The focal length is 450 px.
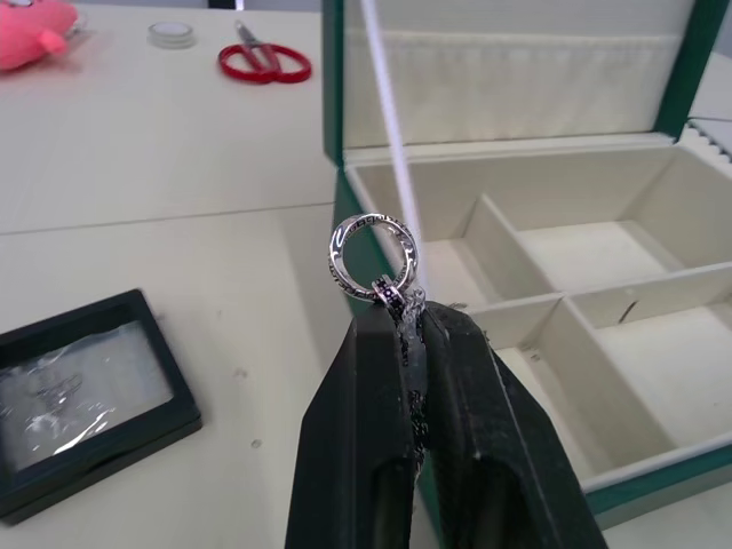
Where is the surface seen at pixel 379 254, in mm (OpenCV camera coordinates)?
(5, -8, 182)

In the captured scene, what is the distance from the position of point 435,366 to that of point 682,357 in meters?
0.22

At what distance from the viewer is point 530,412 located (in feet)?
0.21

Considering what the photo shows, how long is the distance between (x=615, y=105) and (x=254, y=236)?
0.787 feet

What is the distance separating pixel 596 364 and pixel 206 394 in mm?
171

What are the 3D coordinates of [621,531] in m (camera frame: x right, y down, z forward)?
(0.099, 0.100, 0.173)

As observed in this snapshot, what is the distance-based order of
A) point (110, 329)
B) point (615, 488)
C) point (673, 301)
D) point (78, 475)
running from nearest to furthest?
point (615, 488), point (78, 475), point (110, 329), point (673, 301)

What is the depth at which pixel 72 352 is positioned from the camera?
0.19m

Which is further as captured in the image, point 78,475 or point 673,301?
point 673,301

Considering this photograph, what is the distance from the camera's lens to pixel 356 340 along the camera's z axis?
0.08 metres

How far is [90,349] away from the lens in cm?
19.6

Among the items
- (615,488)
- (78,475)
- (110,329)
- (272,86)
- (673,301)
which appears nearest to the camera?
(615,488)

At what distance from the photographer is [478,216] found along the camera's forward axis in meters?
0.26

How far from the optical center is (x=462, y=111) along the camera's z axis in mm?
249

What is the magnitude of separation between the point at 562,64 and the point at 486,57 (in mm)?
51

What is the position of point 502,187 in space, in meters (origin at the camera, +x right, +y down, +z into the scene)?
(0.078, -0.050, 0.257)

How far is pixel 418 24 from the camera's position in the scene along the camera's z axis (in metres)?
0.22

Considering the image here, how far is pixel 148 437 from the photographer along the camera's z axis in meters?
0.17

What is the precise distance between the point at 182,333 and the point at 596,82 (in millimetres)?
276

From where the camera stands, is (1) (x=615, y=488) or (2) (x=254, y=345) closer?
(1) (x=615, y=488)

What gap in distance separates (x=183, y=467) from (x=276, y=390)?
4.8 cm

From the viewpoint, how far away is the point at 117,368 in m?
0.19

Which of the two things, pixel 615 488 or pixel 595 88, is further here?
pixel 595 88
